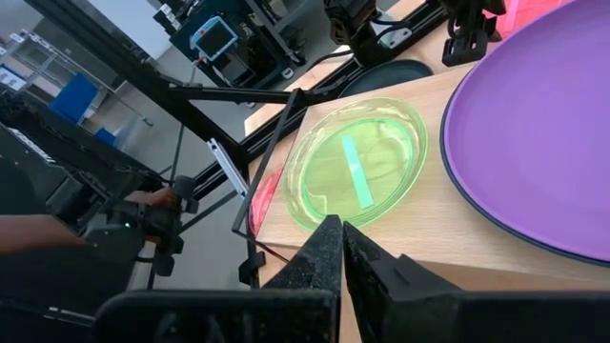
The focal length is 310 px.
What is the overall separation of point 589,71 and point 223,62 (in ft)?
8.647

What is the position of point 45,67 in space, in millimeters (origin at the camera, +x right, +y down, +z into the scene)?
(-2911, -1185, 3414)

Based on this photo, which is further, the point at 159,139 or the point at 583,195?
the point at 159,139

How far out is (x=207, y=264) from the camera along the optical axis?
1.984 m

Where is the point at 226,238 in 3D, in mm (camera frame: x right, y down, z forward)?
(-519, 429, 2019)

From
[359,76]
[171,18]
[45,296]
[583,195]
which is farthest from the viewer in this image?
[171,18]

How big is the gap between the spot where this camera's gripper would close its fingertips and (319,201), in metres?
0.200

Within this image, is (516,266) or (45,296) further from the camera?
(45,296)

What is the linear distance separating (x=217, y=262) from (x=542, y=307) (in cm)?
206.1

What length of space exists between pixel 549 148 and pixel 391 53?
0.463m

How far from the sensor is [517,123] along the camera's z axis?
0.214 metres

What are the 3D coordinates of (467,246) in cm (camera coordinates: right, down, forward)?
(10.8, 4.9, 20.5)

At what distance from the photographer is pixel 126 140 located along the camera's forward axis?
3.916 metres

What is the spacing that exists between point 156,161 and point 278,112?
3.264 meters

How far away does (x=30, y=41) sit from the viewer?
11.185 feet

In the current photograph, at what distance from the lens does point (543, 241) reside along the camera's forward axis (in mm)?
151

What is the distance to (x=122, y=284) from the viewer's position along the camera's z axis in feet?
7.814

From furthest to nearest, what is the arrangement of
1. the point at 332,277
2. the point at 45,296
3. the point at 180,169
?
the point at 180,169 → the point at 45,296 → the point at 332,277

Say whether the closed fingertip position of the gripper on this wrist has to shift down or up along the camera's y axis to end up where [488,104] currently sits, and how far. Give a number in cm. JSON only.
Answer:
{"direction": "up", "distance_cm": 7.0}

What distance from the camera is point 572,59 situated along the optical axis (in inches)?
8.25

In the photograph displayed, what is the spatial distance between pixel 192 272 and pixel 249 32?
1.960m

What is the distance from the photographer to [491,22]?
415mm

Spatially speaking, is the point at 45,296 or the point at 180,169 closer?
the point at 45,296

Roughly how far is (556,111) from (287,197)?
24.1cm

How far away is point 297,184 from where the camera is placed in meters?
0.341

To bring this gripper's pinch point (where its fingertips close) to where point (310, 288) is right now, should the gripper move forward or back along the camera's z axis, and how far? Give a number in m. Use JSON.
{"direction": "back", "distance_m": 0.050}

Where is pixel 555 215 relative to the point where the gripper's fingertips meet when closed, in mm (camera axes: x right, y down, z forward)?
(126, 5, 58)
